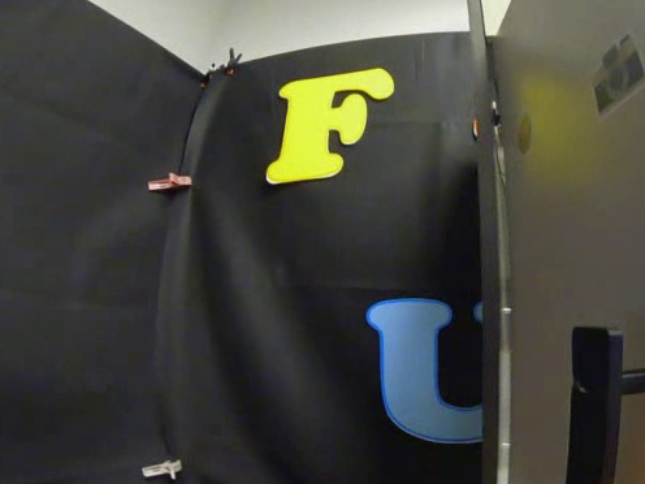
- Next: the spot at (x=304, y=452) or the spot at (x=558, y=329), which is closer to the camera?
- The nearer one is the spot at (x=558, y=329).
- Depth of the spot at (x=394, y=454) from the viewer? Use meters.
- Approximately 0.716m.
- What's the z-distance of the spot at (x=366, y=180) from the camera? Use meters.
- 0.878m from the camera.
